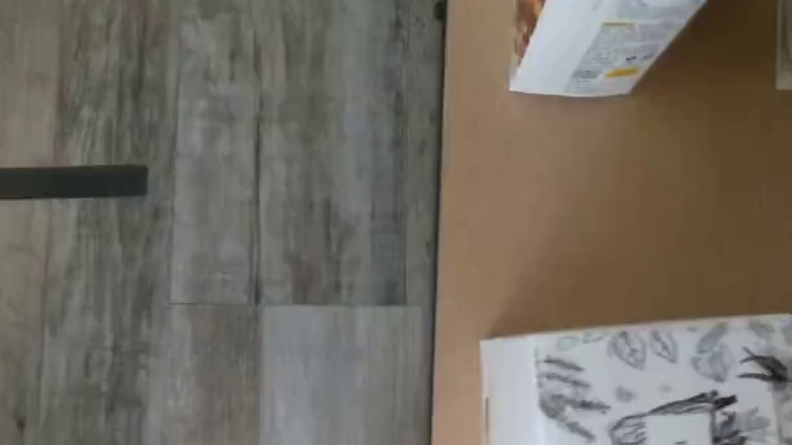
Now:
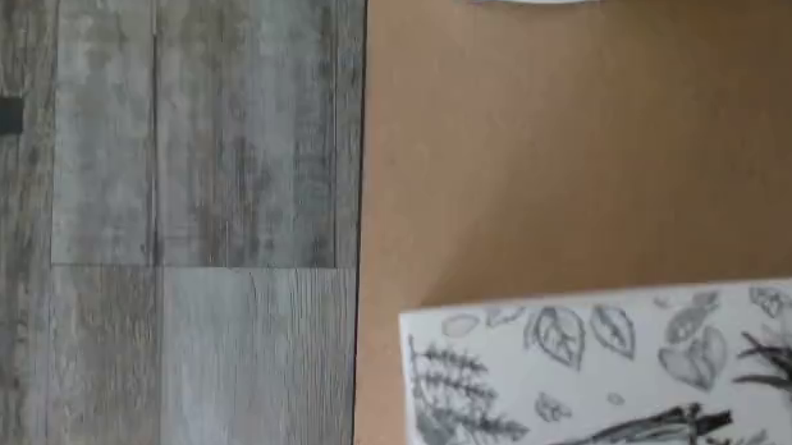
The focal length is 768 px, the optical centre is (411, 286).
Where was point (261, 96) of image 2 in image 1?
[344, 165]
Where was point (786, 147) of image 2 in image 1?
[780, 211]
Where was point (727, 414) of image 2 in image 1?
[734, 397]
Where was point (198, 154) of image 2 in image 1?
[292, 212]
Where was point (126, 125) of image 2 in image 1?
[233, 189]
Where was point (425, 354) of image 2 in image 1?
[545, 361]
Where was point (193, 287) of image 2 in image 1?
[287, 322]
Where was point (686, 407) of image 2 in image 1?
[708, 392]
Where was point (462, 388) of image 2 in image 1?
[569, 381]
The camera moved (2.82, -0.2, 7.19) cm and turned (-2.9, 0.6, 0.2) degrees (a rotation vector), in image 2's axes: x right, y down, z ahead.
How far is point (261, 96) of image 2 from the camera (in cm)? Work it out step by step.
Match in image 1: (344, 165)
Lens distortion: small
With the camera's turn undone = (344, 165) rotated by (2.9, -0.6, -0.2) degrees = (335, 125)
Shift in x = 335 − 261 = 74 px
Pixels from centre = 335 − 411 = -76 px
Depth = (focal length × move right − pixels from centre × move ahead) ÷ shift = (768 × 2.82 − (-76) × 7.19) ÷ 74 = (2165.76 − (-546.44)) ÷ 74 = 2712.2 ÷ 74 = 36.7 cm
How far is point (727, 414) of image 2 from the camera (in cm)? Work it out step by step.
Match in image 1: (734, 397)
Lens distortion: small
With the camera's turn undone = (734, 397) rotated by (2.9, -0.6, -0.2) degrees = (723, 356)
Shift in y = 356 − 414 = -58 px
Pixels from centre = 356 − 286 = 70 px
Depth = (focal length × move down − pixels from centre × move ahead) ÷ shift = (768 × (-0.2) − 70 × 7.19) ÷ (-58) = (-153.6 − 503.3) ÷ (-58) = -656.9 ÷ (-58) = 11.3 cm
